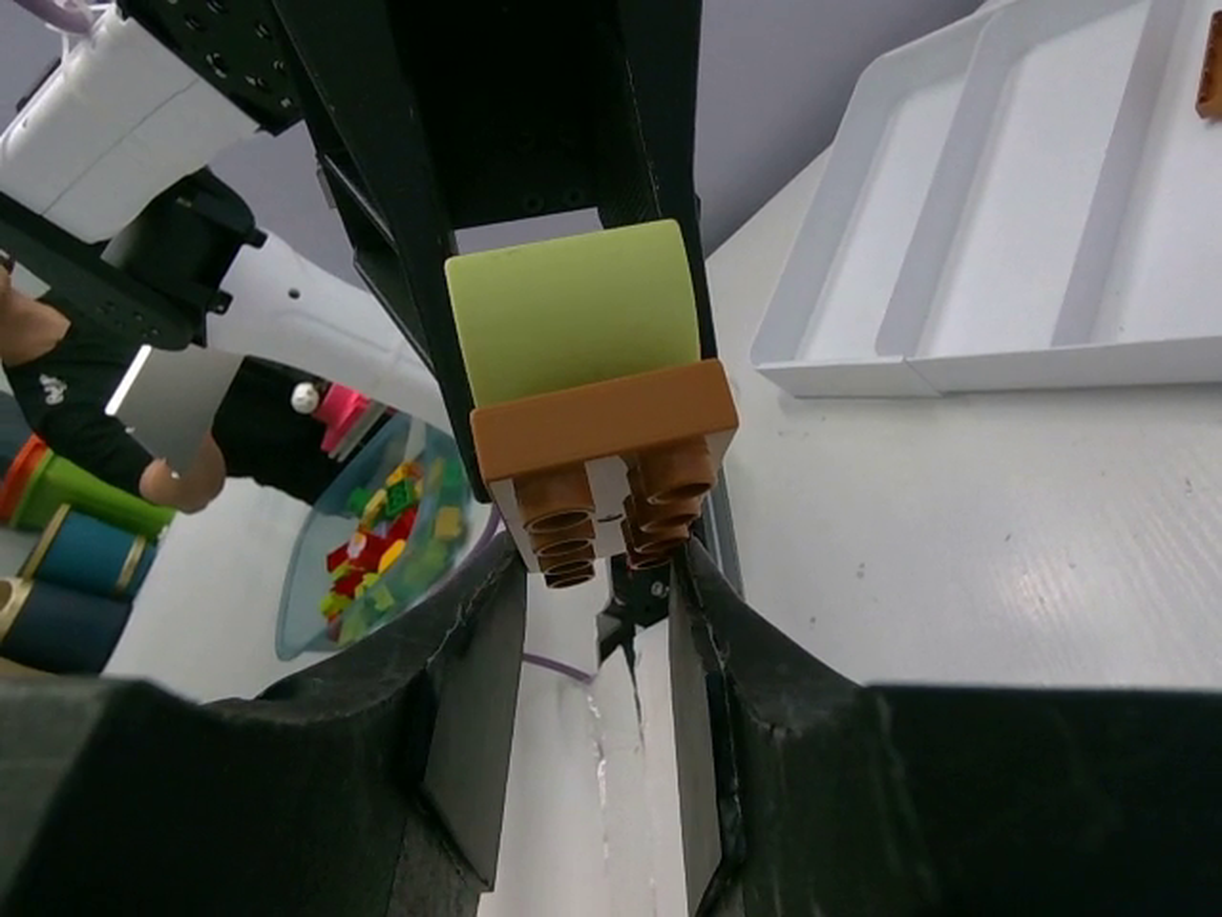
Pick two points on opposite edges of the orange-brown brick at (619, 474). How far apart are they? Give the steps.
Physical size ≈ 3.0 cm
Endpoints: (497, 503), (724, 451)
Size in pixels = sqrt((724 - 497)^2 + (503 - 451)^2) = 233 px
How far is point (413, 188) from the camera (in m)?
0.11
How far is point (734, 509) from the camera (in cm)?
53.0
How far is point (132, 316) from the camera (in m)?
0.41
